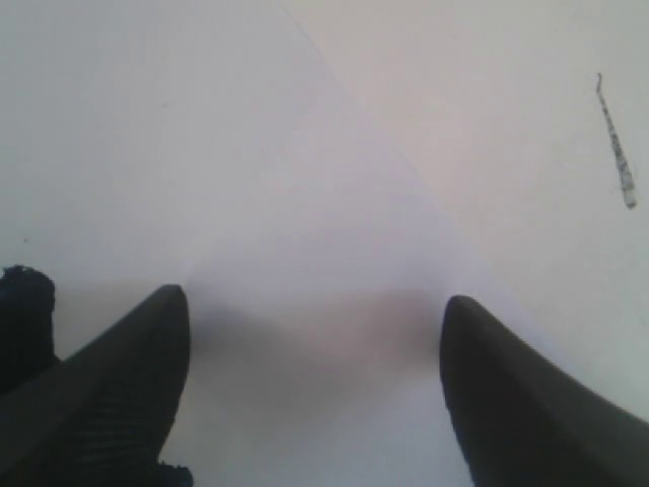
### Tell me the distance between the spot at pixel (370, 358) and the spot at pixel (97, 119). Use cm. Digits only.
9.1

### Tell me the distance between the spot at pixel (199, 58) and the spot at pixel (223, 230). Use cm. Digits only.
4.3

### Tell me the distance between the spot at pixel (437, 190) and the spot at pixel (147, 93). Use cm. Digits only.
7.7

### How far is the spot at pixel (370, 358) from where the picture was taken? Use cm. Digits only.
12.9

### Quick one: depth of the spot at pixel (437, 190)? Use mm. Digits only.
128

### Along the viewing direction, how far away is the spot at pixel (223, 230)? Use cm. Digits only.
12.6

